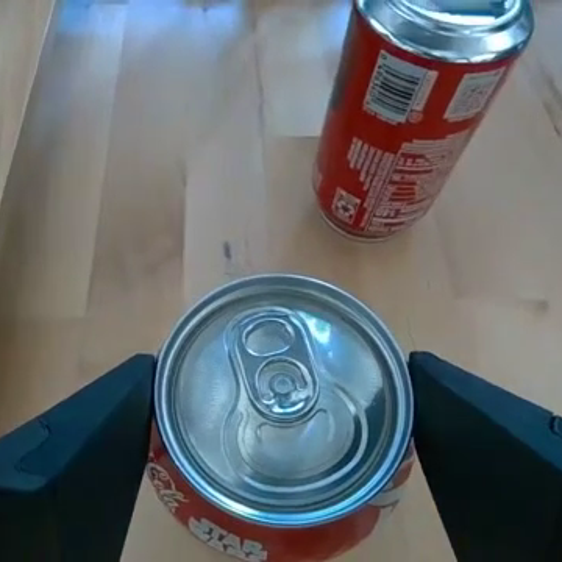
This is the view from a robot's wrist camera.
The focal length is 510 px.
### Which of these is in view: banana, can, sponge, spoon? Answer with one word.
Can

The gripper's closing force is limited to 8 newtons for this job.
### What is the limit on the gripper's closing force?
The closing force is limited to 8 newtons.

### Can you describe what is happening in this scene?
A dark two-fingered gripper is positioned around a red drink can with a silver top, seen from above. Another red can stands further away on a light wooden surface.

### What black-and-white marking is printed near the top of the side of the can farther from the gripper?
A barcode

